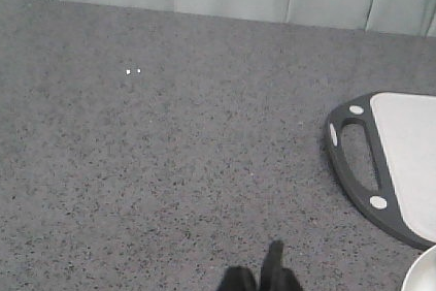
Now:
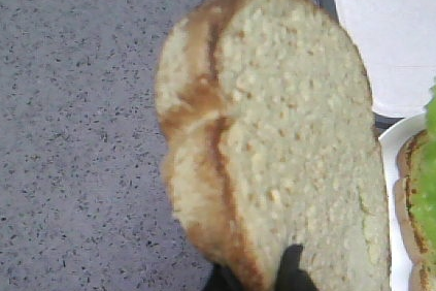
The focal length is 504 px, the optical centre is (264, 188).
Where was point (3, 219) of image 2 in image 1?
[96, 287]
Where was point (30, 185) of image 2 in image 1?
[121, 264]
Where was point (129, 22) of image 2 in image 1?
[218, 158]
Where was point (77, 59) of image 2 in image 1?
[174, 179]
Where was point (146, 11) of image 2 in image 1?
[232, 152]
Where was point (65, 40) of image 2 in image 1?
[167, 166]
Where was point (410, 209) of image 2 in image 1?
out of view
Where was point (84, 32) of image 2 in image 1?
[182, 162]
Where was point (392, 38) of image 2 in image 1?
[435, 185]
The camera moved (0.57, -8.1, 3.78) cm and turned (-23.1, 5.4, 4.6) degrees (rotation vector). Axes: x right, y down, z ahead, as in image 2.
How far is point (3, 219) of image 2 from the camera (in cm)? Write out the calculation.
Match in image 1: (96, 287)
Lens distortion: small
With the camera's turn undone = (96, 287) rotated by (23.1, -5.4, -4.6) degrees = (42, 97)
Shift in y = 97 - 219 = -122 px
Pixels from centre = 97 - 188 = -91 px
Depth = (focal length × move down - pixels from centre × move ahead) / shift = (504 × (-8.1) - (-91) × 3.78) / (-122) = (-4082.4 - (-343.98)) / (-122) = -3738.42 / (-122) = 30.6 cm
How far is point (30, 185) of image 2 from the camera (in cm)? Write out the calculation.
Match in image 1: (121, 264)
Lens distortion: small
With the camera's turn undone = (121, 264) rotated by (23.1, -5.4, -4.6) degrees = (63, 71)
Shift in y = 71 - 185 = -114 px
Pixels from centre = 71 - 188 = -117 px
Depth = (focal length × move down - pixels from centre × move ahead) / shift = (504 × (-8.1) - (-117) × 3.78) / (-114) = (-4082.4 - (-442.26)) / (-114) = -3640.14 / (-114) = 31.9 cm
